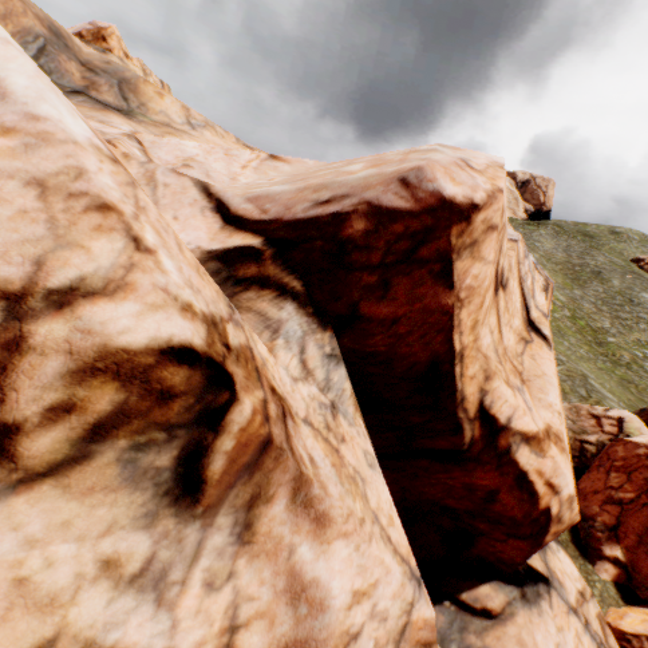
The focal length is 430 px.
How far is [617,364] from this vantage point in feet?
123

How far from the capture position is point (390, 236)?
617 cm

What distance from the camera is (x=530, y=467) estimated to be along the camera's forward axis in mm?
8043

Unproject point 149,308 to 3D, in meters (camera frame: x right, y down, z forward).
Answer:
(-1.47, -0.14, 3.73)

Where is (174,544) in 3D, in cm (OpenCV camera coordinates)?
(-128, 191, 385)

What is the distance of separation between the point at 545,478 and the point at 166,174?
8.78 meters

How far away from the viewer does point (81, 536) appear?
3.48 metres

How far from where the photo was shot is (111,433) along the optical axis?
346 cm

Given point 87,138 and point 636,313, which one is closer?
point 87,138

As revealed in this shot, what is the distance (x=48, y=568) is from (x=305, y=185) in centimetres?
564

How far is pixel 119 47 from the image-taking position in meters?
27.6

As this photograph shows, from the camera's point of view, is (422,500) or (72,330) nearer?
(72,330)

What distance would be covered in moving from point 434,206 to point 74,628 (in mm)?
5911

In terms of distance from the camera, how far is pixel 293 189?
22.7ft

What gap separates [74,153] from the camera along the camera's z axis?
159 inches

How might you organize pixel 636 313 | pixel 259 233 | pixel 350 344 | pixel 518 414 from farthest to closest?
pixel 636 313 > pixel 518 414 > pixel 350 344 > pixel 259 233

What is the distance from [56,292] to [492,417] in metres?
6.88

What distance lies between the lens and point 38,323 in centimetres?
338

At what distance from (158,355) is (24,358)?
2.94 ft

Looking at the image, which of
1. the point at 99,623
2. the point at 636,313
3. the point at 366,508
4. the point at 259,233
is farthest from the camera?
the point at 636,313

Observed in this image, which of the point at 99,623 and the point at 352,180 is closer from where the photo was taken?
the point at 99,623

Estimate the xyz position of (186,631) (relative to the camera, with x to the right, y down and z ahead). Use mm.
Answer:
(-1149, 2592, 3764)

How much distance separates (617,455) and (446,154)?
19395mm
